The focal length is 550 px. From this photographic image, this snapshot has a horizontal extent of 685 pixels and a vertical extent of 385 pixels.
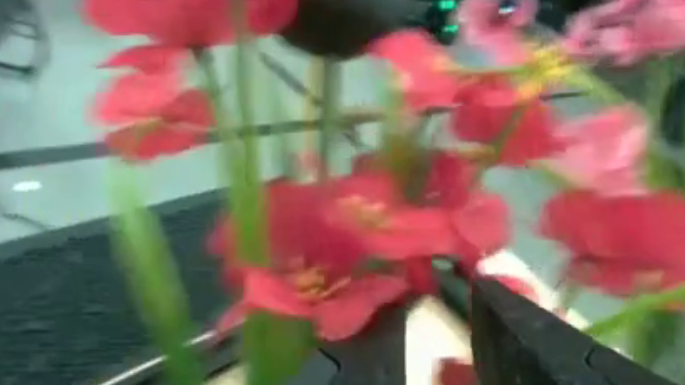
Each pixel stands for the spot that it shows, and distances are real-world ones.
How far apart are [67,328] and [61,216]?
971mm

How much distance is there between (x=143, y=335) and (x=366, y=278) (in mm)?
639

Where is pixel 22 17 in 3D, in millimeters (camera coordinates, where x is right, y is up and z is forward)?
(-1037, 568, 1842)

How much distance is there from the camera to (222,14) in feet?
0.35

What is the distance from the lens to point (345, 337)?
82 millimetres

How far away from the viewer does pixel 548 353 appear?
69 millimetres

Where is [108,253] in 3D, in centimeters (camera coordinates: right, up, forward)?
(-31.0, -8.1, 74.3)

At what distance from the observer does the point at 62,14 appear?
7.621ft

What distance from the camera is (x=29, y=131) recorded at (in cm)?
169.9

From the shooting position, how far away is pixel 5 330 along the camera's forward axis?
60.5 centimetres

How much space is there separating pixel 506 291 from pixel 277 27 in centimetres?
6.7

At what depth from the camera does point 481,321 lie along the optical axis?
9.2cm

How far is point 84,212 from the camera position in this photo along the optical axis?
5.064 feet

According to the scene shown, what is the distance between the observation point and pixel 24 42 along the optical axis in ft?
6.61

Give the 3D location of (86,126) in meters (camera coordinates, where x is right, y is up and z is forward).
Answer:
(-0.831, 0.213, 1.833)

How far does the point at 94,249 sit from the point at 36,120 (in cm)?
123.0
